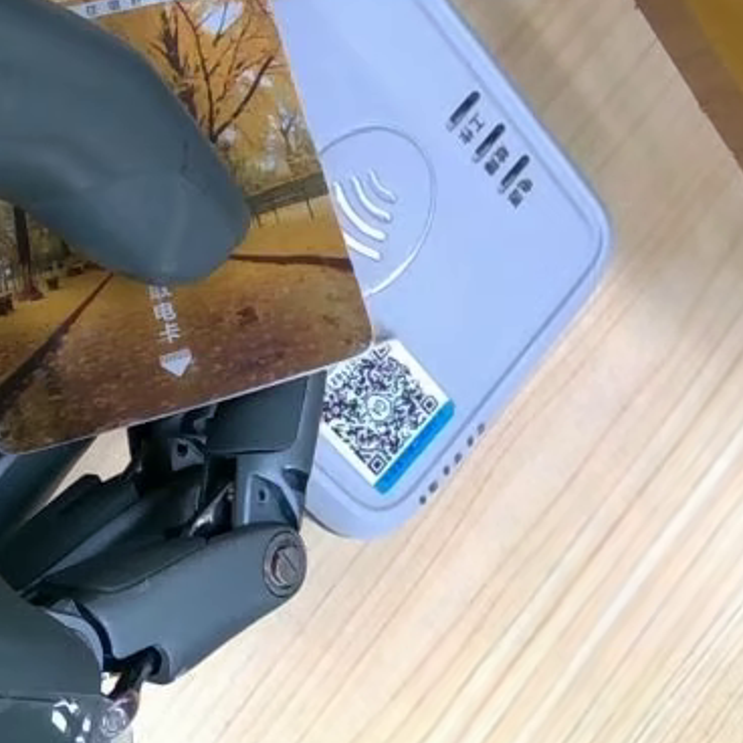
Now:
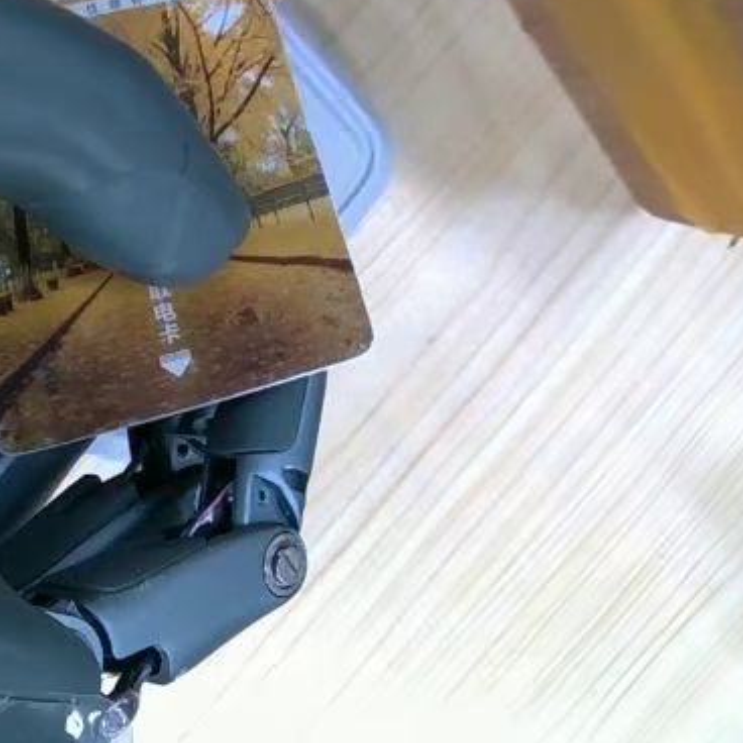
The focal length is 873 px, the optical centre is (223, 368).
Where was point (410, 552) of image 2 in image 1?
[607, 626]
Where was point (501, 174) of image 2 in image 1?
[683, 246]
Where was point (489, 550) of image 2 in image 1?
[681, 623]
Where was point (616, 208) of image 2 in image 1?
out of view
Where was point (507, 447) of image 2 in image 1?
[696, 516]
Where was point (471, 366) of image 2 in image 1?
[660, 434]
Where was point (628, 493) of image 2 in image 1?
out of view
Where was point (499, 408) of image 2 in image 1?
[687, 477]
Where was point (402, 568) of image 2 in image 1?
[599, 644]
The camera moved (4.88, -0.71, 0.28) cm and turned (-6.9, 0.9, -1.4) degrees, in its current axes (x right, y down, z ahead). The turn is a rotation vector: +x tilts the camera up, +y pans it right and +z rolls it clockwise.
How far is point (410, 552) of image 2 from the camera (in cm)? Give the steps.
Match in image 1: (607, 626)
Lens distortion: small
Without the rotation = (607, 626) rotated by (6.9, -0.9, 1.4) degrees = (575, 523)
Disparity in x = 575 - 410 = 165 px
Pixels from centre = 575 - 223 = 352 px
Depth = (focal length * move right - pixels from centre * move ahead) / disparity = (873 * 4.88 - 352 * 0.28) / 165 = (4260.24 - 98.56) / 165 = 4161.68 / 165 = 25.2 cm
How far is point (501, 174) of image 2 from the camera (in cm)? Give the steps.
Match in image 1: (683, 246)
Lens distortion: small
Without the rotation = (683, 246) rotated by (6.9, -0.9, 1.4) degrees = (680, 149)
Disparity in x = 680 - 501 = 179 px
Pixels from centre = 680 - 223 = 457 px
Depth = (focal length * move right - pixels from centre * move ahead) / disparity = (873 * 4.88 - 457 * 0.28) / 179 = (4260.24 - 127.96) / 179 = 4132.28 / 179 = 23.1 cm
